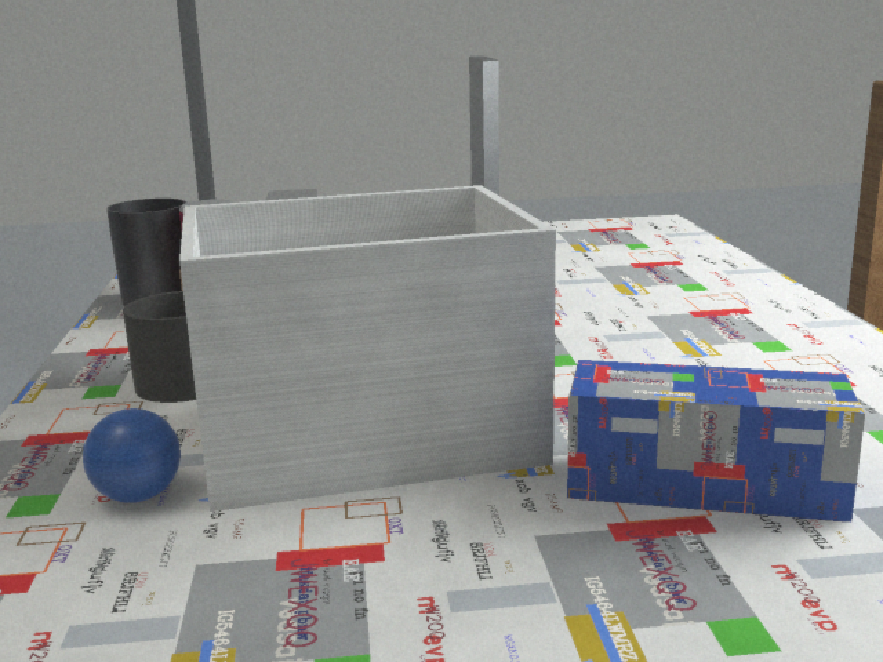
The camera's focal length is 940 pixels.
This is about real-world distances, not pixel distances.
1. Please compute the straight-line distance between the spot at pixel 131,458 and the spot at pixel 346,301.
About 18.2 cm.
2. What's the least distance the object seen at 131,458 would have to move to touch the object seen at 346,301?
About 1.7 cm.
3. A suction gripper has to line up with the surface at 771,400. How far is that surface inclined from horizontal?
About 1 degree.
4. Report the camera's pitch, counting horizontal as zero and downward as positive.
About 19 degrees.
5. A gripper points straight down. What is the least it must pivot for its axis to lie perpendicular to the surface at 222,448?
About 90 degrees.
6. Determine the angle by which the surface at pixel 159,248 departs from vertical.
About 1 degree.
